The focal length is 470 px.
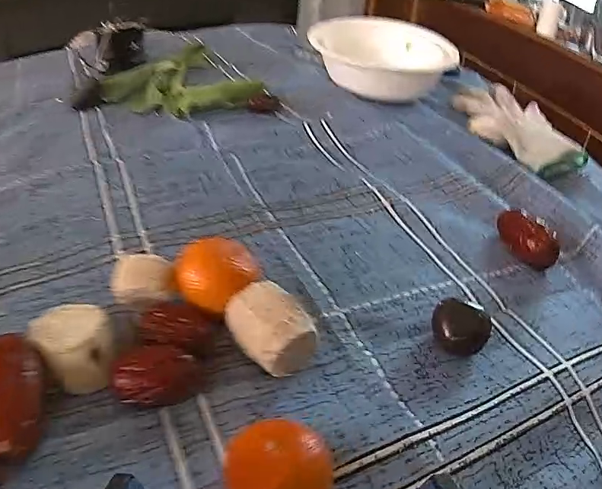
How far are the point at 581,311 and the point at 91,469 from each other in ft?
0.821

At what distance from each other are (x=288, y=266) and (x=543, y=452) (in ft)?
0.472

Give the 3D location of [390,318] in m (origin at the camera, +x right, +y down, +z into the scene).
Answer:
(0.040, 0.032, 0.206)

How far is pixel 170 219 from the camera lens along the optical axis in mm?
251

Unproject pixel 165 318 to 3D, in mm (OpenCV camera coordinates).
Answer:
(-52, 27, 172)

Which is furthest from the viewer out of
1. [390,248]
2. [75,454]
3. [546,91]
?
[546,91]

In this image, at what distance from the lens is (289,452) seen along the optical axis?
0.402ft

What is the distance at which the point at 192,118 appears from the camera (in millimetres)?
365

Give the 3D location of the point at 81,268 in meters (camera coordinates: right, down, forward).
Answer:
(-0.108, 0.008, 0.215)

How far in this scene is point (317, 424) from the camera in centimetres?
15.6

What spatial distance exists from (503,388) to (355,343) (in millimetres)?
67

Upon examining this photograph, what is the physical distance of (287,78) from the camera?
0.473 m

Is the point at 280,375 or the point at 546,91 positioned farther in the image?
the point at 546,91

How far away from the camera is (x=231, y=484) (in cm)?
12.1

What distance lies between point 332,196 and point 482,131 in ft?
0.644

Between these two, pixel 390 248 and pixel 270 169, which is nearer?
pixel 390 248

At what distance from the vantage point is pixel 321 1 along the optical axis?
0.525m

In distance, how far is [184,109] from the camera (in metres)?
0.368

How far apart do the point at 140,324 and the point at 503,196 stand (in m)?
0.268

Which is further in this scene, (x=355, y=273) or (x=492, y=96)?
(x=492, y=96)

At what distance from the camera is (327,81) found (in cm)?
46.5

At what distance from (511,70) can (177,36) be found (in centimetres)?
61.1

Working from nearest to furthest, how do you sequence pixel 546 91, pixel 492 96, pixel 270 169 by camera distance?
1. pixel 270 169
2. pixel 492 96
3. pixel 546 91
